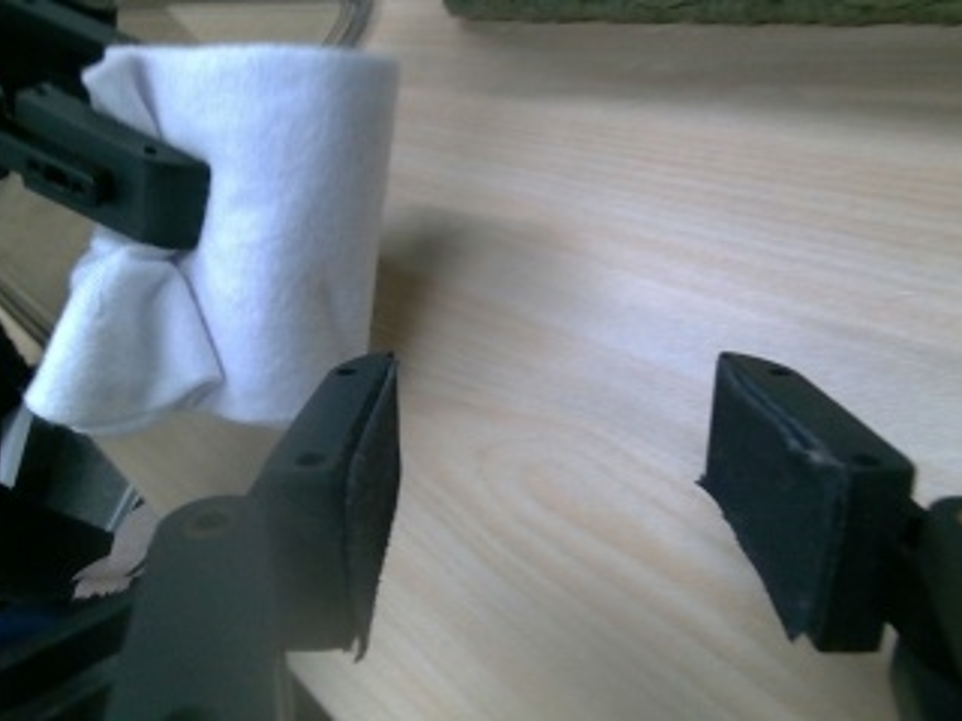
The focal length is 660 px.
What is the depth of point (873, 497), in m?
0.066
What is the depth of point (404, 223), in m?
0.205
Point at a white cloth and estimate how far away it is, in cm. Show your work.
Pixel: (208, 328)
Endpoints: (193, 405), (233, 47)
Span in the image = sqrt((233 - 193)^2 + (405 - 47)^2) = 360 px
Actual span ≈ 8.0 cm
Depth = focal length * actual span / span in the image = 660 * 8.0 / 360 = 14.7 cm
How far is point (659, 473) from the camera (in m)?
0.135
